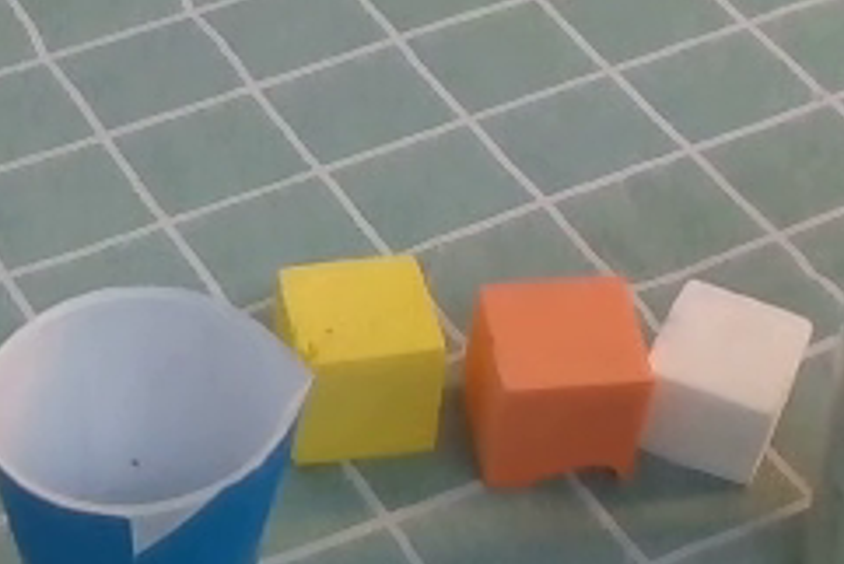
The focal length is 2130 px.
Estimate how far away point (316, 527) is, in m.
0.508
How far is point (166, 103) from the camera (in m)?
0.607
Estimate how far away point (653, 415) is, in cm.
51.2
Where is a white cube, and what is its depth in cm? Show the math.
Pixel: (726, 352)
Edges: (685, 463), (748, 299)
Size in pixels = sqrt((748 - 685)^2 + (463 - 299)^2) = 176 px
True size ≈ 4.2 cm
Distance from the camera = focal length * true size / size in pixels = 2130 * 4.2 / 176 = 50.8 cm
